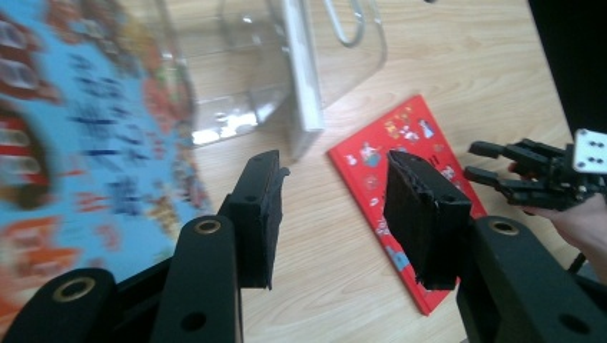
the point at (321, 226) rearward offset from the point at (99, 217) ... 22 cm
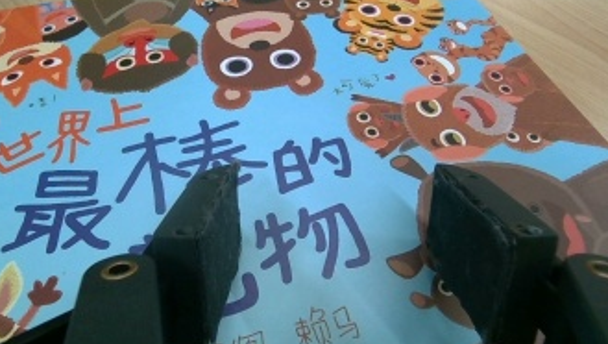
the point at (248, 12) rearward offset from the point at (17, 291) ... 7 cm
